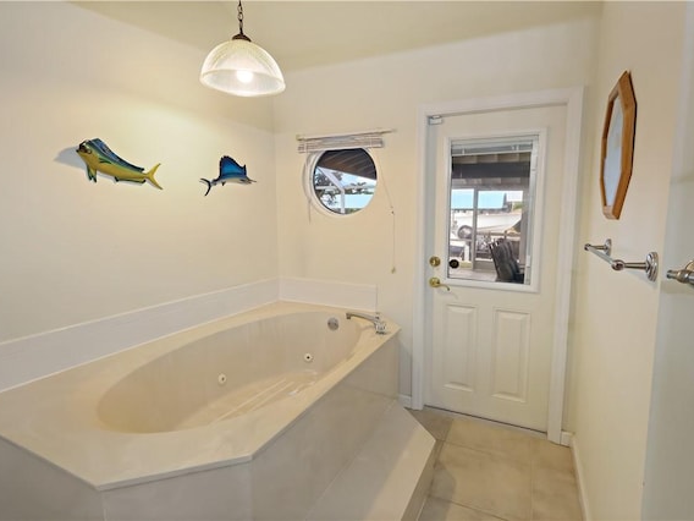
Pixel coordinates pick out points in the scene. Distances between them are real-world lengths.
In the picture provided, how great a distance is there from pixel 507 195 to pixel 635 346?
138 centimetres

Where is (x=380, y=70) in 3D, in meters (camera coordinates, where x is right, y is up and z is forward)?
(0.22, 1.24, 2.35)

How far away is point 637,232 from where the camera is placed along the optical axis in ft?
3.37

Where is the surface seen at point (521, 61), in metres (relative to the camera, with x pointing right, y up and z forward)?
(0.98, 1.12, 2.01)

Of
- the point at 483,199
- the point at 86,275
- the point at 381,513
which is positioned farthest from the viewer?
the point at 483,199

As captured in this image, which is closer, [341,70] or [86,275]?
[86,275]

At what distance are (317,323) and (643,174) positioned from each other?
2.05 metres

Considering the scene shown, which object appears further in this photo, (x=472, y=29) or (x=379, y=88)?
(x=379, y=88)

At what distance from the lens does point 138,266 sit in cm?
194

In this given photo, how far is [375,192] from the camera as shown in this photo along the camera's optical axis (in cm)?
248

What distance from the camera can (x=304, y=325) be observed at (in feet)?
8.55

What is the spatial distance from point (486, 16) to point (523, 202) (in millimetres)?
1019

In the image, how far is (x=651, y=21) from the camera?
38.9 inches

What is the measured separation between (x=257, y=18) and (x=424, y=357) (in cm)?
227

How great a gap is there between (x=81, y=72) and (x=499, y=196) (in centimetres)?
224

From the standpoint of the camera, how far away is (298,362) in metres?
2.59

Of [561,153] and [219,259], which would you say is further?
[219,259]

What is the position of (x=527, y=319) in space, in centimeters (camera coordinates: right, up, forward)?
(111, -36, 218)

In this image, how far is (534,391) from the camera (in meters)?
2.20

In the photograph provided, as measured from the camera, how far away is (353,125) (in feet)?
8.14

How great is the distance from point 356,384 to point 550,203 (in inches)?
59.1

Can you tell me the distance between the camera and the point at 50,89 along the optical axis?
1543 mm

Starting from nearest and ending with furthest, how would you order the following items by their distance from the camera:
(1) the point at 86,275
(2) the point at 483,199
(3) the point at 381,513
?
(3) the point at 381,513 → (1) the point at 86,275 → (2) the point at 483,199
